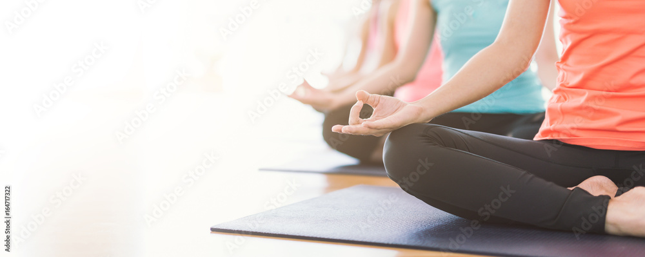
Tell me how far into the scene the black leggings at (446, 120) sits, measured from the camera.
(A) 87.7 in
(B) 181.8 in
(A)
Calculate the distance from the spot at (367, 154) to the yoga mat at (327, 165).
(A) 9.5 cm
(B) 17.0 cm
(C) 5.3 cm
(B)
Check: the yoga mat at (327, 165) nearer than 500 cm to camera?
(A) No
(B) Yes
(B)
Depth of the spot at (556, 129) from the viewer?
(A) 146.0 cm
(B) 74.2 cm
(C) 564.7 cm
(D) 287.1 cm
(A)
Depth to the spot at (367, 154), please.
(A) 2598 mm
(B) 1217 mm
(A)
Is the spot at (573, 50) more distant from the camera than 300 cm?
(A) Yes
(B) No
(B)
